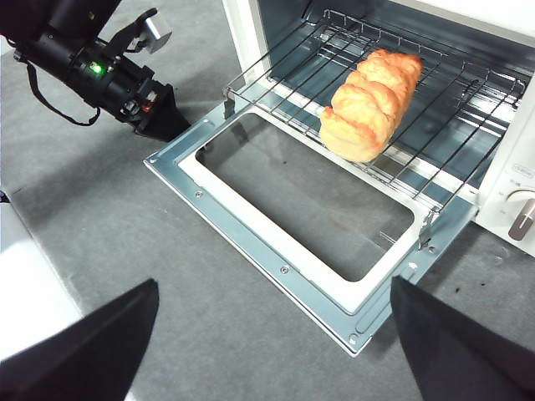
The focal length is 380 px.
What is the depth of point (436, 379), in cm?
9.4
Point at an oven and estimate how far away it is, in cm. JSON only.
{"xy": [329, 225], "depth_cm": 38.2}
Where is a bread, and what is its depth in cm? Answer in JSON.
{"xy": [370, 104], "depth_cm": 29.3}
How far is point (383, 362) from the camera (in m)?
0.305
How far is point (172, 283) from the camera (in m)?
0.375
